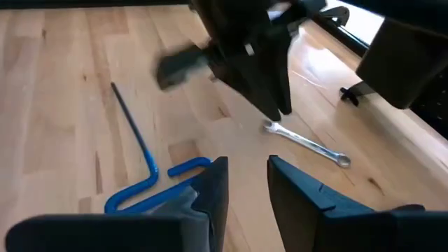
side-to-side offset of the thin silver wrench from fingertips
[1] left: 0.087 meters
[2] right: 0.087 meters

2

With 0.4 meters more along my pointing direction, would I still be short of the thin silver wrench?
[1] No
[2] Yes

1

